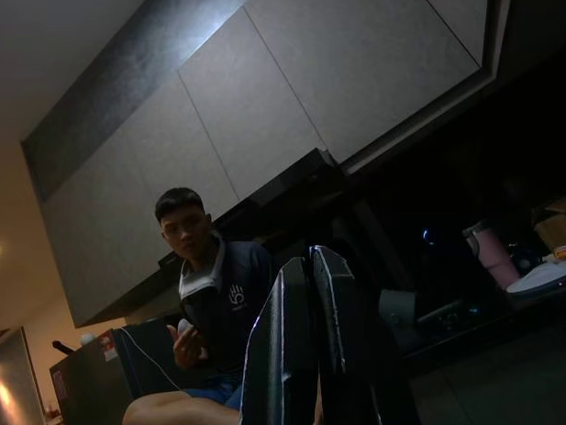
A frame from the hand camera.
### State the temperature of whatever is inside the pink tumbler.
I can't tell the temperature of the tumbler's contents from a photo.

### Which is farther away in this picture, the seated person at (203,296) or the spot at pixel (282,62)?
the spot at pixel (282,62)

### Could you check if the spot at pixel (302,300) is closer to the camera than 0.039 meters? True or false?
false

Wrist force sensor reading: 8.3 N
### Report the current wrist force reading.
8.3 N

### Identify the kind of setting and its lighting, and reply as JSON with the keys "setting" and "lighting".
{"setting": "indoor room", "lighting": "dim"}

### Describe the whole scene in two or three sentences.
A person with short dark hair, wearing a dark top with a light collar and blue shorts, sits in a dim room and holds a small pale object. Large grey panels run along the wall above, and a pink tumbler stands among other items on the right. Two dark gripper fingers point up into the view from the bottom.

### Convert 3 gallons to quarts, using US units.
3 US gallons is 12 quarts.

### Which lies at a shorter distance from the camera: the spot at pixel (299,166) or the spot at pixel (203,412)?
the spot at pixel (203,412)

